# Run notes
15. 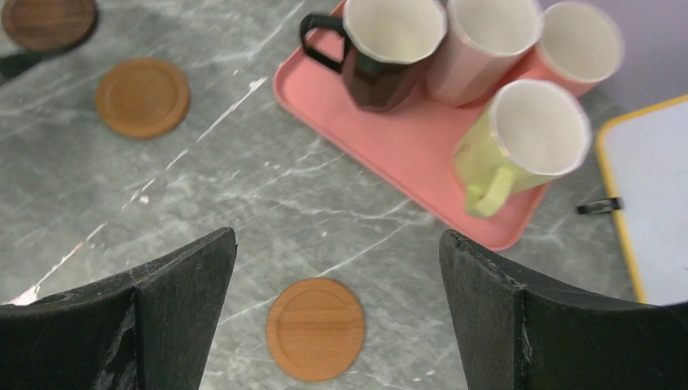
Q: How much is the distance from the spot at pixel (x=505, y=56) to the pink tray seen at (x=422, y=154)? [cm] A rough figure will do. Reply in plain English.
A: Straight line: 13 cm.
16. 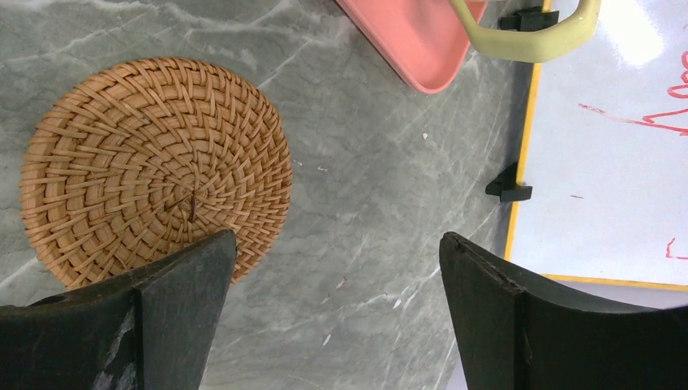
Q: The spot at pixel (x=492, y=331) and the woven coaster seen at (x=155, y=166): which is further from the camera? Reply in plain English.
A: The woven coaster seen at (x=155, y=166) is further away.
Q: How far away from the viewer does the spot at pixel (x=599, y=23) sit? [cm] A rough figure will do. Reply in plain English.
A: That's 27 cm.
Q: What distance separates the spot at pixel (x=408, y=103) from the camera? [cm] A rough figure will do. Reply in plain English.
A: Maybe 23 cm.
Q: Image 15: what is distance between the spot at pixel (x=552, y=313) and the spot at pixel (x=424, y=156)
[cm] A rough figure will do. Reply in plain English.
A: That's roughly 32 cm.
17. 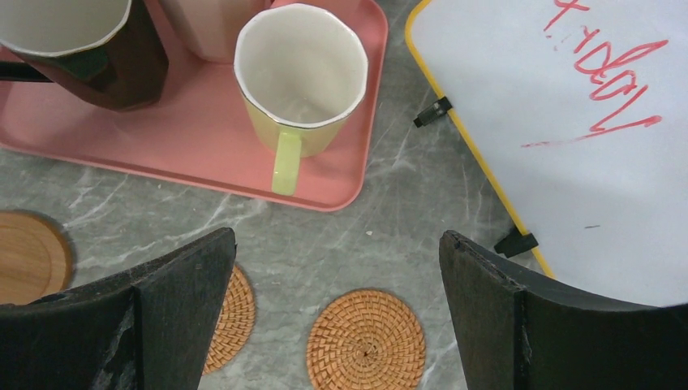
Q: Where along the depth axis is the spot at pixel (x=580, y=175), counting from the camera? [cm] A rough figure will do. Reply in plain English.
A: I'd say 29 cm.
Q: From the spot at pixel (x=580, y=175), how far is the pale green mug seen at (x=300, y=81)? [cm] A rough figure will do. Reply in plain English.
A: Around 25 cm.
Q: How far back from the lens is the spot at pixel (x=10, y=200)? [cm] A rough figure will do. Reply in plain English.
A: 27 cm or so.
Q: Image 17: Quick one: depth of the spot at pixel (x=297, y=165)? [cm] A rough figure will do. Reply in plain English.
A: The spot at pixel (x=297, y=165) sits about 22 cm away.
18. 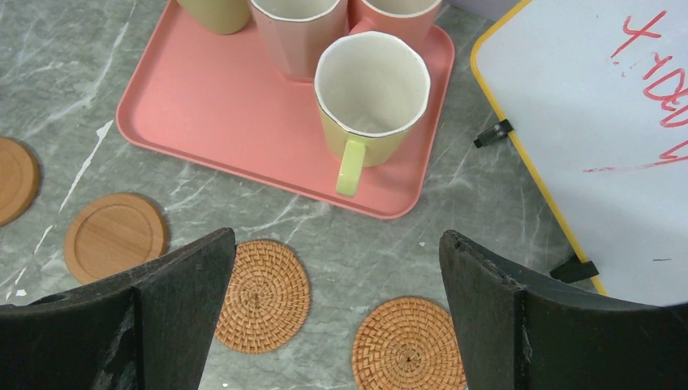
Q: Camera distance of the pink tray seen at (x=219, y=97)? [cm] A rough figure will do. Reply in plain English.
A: Maybe 36 cm.
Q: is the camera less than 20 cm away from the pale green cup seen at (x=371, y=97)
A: Nope
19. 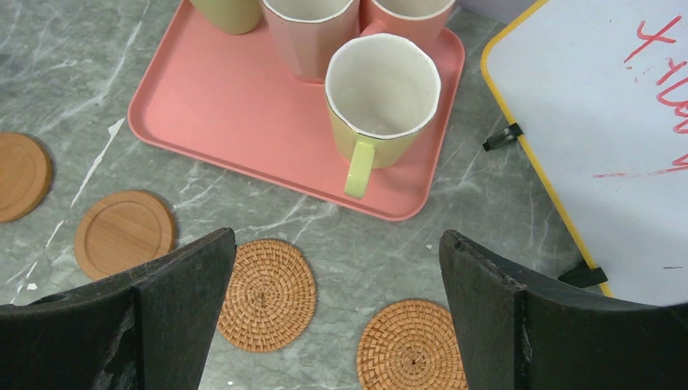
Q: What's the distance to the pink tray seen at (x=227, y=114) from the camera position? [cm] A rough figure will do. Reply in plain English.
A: It's 36 cm away.
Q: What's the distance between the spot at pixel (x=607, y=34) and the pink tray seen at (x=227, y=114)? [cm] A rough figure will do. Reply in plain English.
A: I get 34 cm.
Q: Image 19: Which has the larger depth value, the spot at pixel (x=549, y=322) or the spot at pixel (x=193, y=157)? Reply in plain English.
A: The spot at pixel (x=193, y=157).
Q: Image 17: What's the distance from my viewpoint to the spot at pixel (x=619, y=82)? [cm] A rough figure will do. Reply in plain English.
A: It's about 25 cm away.
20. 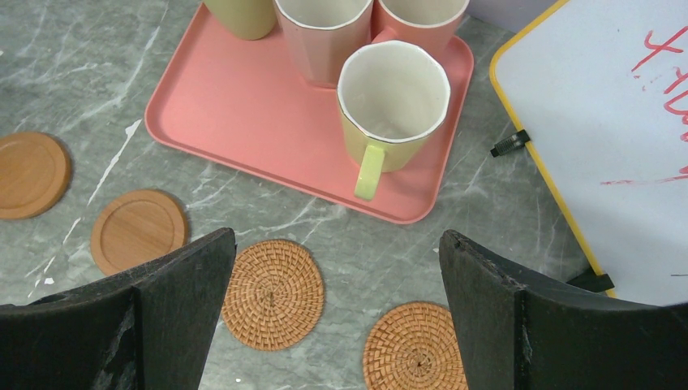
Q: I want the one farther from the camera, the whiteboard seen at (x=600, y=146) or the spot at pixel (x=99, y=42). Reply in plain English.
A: The spot at pixel (x=99, y=42) is the farther one.
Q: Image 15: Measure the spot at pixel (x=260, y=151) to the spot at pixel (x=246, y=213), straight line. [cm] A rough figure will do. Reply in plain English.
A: Straight line: 7 cm.
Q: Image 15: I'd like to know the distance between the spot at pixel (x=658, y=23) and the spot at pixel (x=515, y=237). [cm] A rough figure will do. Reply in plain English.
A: My estimate is 26 cm.
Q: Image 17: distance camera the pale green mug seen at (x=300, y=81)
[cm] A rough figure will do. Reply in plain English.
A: Depth: 29 cm.
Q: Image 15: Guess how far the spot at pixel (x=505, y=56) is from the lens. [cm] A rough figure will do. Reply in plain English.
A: 29 cm.
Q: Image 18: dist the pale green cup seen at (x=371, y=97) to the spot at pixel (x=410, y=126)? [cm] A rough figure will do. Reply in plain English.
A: I'd say 9 cm.
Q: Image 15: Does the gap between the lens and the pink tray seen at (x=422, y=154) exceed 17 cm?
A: Yep
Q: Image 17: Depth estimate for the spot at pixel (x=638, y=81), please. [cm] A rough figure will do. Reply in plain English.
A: About 25 cm.
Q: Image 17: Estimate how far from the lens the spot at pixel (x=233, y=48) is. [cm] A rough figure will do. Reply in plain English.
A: It's roughly 28 cm from the lens.
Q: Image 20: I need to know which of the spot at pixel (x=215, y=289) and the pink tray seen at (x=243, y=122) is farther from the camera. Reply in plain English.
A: The pink tray seen at (x=243, y=122) is further away.
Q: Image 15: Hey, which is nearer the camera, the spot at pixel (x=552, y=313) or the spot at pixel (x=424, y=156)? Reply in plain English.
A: The spot at pixel (x=552, y=313) is nearer.
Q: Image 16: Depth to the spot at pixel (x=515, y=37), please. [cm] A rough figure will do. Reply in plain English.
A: That's 13 cm.
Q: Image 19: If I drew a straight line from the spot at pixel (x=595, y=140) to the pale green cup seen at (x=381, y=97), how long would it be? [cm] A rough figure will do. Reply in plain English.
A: The distance is about 19 cm.
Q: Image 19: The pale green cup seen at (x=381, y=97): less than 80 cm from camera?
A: Yep
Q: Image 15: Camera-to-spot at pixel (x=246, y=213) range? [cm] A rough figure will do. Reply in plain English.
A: It's 35 cm away.
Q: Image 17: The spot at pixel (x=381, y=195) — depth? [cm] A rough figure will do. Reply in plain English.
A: That's 34 cm.
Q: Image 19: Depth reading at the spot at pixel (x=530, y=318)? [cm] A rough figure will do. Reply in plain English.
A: That's 7 cm.
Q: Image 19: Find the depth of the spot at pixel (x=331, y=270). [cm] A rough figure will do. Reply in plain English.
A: Roughly 33 cm from the viewpoint.
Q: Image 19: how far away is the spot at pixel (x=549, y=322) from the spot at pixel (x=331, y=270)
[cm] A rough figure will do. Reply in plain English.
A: Somewhere around 28 cm.
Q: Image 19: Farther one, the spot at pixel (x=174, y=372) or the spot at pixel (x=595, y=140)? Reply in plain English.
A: The spot at pixel (x=595, y=140) is further away.
